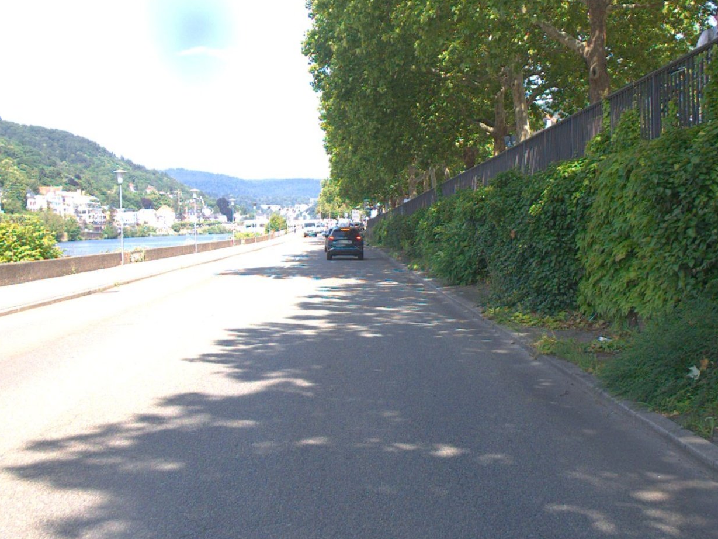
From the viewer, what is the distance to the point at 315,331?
12.5 metres

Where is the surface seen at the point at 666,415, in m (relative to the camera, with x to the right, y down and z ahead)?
(2.20, 1.00, 6.77)

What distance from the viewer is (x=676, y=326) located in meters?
7.39

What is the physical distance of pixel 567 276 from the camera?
13625mm

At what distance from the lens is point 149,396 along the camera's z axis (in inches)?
309

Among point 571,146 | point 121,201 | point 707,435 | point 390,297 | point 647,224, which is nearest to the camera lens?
point 707,435

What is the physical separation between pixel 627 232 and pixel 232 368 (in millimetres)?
5044

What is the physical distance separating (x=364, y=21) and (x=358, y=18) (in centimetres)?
19

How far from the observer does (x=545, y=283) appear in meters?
14.0

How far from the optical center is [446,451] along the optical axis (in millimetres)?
6122

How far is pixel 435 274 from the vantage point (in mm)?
23985

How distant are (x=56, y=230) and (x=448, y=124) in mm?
18205

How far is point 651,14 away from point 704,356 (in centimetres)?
2243

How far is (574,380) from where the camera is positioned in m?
8.72

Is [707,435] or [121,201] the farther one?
[121,201]

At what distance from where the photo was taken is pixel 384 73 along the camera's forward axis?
3296cm

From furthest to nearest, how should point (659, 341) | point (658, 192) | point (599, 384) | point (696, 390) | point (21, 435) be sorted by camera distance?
point (658, 192) → point (599, 384) → point (659, 341) → point (696, 390) → point (21, 435)

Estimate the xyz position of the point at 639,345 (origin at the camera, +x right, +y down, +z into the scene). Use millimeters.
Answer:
(2376, 608, 7987)

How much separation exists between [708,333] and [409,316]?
725 cm

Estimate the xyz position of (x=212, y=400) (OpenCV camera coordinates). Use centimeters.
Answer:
(-120, 102, 780)

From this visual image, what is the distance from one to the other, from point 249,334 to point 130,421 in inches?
205

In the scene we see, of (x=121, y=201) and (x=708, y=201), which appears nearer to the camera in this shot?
(x=708, y=201)
